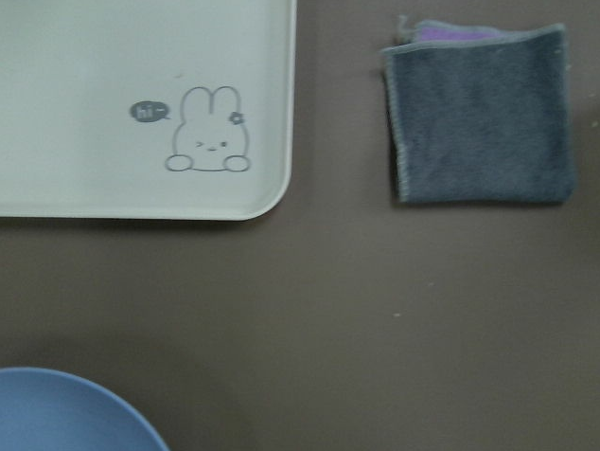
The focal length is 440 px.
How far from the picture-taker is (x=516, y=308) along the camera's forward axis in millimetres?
303

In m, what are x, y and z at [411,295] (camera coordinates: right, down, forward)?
(0.077, 0.048, 0.304)

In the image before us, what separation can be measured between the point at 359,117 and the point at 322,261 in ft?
0.35

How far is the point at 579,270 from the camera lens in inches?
12.01

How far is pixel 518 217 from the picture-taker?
1.016ft

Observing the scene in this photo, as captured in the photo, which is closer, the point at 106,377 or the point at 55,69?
the point at 106,377

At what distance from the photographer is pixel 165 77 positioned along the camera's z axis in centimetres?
31.9

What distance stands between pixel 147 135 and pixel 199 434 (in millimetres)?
209

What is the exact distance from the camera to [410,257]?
307mm

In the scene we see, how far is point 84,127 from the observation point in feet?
1.03

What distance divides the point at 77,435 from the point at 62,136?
0.20 m

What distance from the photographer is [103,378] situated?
298 millimetres

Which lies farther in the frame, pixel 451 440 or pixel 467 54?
pixel 467 54

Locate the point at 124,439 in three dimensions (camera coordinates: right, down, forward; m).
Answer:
(-0.115, 0.140, 0.286)

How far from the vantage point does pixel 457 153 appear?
303 mm

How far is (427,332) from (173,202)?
198mm

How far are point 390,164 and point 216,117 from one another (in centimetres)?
13.0

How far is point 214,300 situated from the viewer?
30.4 centimetres

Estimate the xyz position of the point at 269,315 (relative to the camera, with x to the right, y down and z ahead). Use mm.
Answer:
(-21, 62, 303)

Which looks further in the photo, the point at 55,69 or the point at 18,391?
the point at 55,69

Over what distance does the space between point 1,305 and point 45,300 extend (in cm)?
3.1
